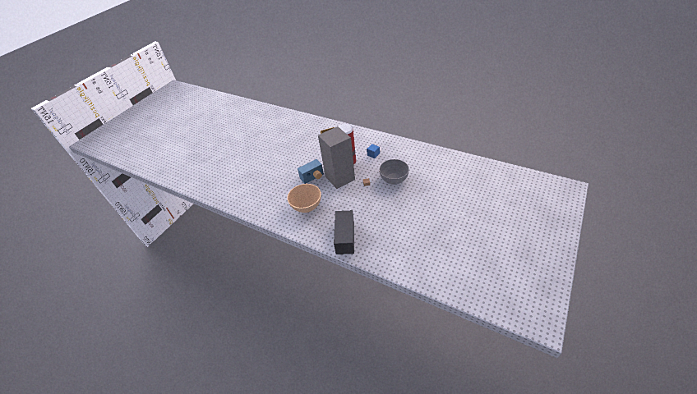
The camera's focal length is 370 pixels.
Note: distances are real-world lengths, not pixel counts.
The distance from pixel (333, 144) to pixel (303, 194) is 18.3cm.
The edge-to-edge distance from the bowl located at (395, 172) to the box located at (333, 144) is 7.5cm.
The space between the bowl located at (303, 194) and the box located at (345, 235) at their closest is 6.2cm.
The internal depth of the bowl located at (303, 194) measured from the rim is 4.7cm.
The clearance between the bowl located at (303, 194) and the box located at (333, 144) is 6.0cm.
